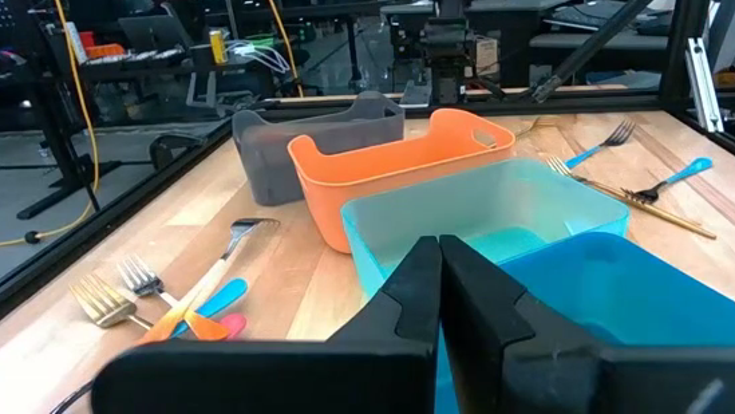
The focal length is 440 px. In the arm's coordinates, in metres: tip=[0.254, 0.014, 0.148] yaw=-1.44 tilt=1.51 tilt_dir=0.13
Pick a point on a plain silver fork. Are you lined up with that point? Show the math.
Plain silver fork: at (142, 280)
Where the gripper would land if lowered vertically: below the image
Error right in the image ~ -0.235 m
Error up in the image ~ 0.208 m
Image right, in the arm's axes = (cos(yaw), sin(yaw)) = (cos(-1.44), sin(-1.44)) = (0.130, -0.991)
Image up, in the arm's axes = (-sin(yaw), cos(yaw)) = (0.991, 0.130)
Move = error right * image right + error up * image up = -0.235 * (0.130, -0.991) + 0.208 * (0.991, 0.130) = (0.176, 0.260) m
New position = tip + move = (0.254, 0.014) + (0.176, 0.260) = (0.430, 0.274) m
Distance to move = sqrt(0.176**2 + 0.260**2) = 0.314 m
Lined up (within 0.02 m)? 0.314 >= 0.02, so no
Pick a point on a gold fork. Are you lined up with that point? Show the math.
Gold fork: at (110, 308)
Where the gripper would land if lowered vertically: below the image
Error right in the image ~ -0.242 m
Error up in the image ~ 0.174 m
Image right, in the arm's axes = (cos(yaw), sin(yaw)) = (cos(-1.44), sin(-1.44)) = (0.130, -0.991)
Image up, in the arm's axes = (-sin(yaw), cos(yaw)) = (0.991, 0.130)
Move = error right * image right + error up * image up = -0.242 * (0.130, -0.991) + 0.174 * (0.991, 0.130) = (0.141, 0.262) m
New position = tip + move = (0.254, 0.014) + (0.141, 0.262) = (0.395, 0.276) m
Distance to move = sqrt(0.141**2 + 0.262**2) = 0.298 m
Lined up (within 0.02 m)? 0.298 >= 0.02, so no
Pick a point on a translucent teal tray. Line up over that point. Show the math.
Translucent teal tray: at (508, 205)
Where the gripper would land if lowered vertically: below the image
Error right in the image ~ 0.088 m
Error up in the image ~ 0.272 m
Image right, in the arm's axes = (cos(yaw), sin(yaw)) = (cos(-1.44), sin(-1.44)) = (0.130, -0.991)
Image up, in the arm's axes = (-sin(yaw), cos(yaw)) = (0.991, 0.130)
Move = error right * image right + error up * image up = 0.088 * (0.130, -0.991) + 0.272 * (0.991, 0.130) = (0.281, -0.052) m
New position = tip + move = (0.254, 0.014) + (0.281, -0.052) = (0.535, -0.038) m
Distance to move = sqrt(0.281**2 + (-0.052)**2) = 0.286 m
Lined up before moving (within 0.02 m)? 0.286 >= 0.02, so no
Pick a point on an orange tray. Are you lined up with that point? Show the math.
Orange tray: at (463, 144)
Where the gripper would land if lowered vertically: below the image
Error right in the image ~ 0.060 m
Error up in the image ~ 0.360 m
Image right, in the arm's axes = (cos(yaw), sin(yaw)) = (cos(-1.44), sin(-1.44)) = (0.130, -0.991)
Image up, in the arm's axes = (-sin(yaw), cos(yaw)) = (0.991, 0.130)
Move = error right * image right + error up * image up = 0.060 * (0.130, -0.991) + 0.360 * (0.991, 0.130) = (0.365, -0.013) m
New position = tip + move = (0.254, 0.014) + (0.365, -0.013) = (0.619, 0.001) m
Distance to move = sqrt(0.365**2 + (-0.013)**2) = 0.365 m
Lined up (within 0.02 m)? 0.365 >= 0.02, so no
